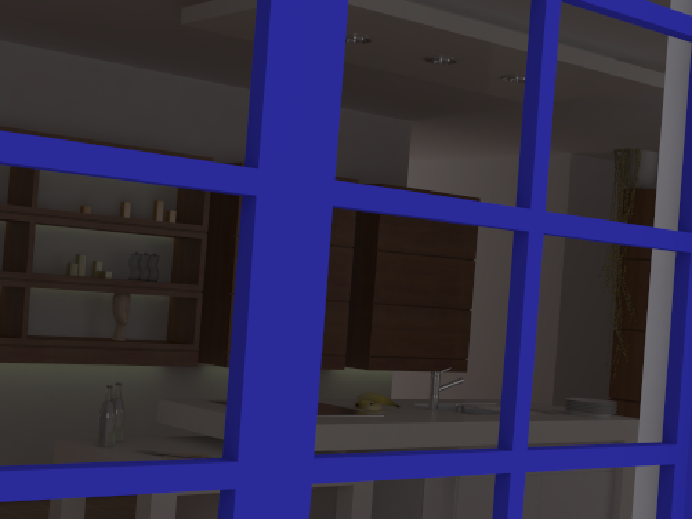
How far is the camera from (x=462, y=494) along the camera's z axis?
16.7 ft

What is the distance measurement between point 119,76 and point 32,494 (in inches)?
237

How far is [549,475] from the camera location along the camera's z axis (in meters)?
5.45

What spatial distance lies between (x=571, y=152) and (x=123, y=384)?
421 centimetres

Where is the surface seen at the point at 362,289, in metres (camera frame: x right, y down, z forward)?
(0.11, 0.19, 7.92)

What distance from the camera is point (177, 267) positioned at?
7162 mm

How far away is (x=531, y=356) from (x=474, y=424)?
3420mm

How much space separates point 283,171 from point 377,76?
5471 millimetres

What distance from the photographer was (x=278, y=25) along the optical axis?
1417 millimetres

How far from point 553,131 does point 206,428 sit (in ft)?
14.7

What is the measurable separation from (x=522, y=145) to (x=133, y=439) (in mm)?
3446

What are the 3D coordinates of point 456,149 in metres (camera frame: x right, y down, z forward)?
(0.89, -0.89, 9.93)

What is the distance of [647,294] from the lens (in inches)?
270

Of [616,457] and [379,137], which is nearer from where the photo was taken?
[616,457]

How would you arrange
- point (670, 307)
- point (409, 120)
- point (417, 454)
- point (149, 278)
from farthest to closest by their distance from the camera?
1. point (409, 120)
2. point (149, 278)
3. point (670, 307)
4. point (417, 454)

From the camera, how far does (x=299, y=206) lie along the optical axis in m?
1.44

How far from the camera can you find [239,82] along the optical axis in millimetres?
7357

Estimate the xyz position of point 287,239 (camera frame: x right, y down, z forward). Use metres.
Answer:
(-0.07, -0.02, 1.44)

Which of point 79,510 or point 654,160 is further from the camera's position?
point 654,160

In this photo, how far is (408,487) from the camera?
198 inches

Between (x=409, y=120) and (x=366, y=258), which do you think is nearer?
(x=366, y=258)

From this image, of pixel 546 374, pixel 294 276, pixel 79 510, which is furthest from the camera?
pixel 546 374

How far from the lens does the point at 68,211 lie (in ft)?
21.1
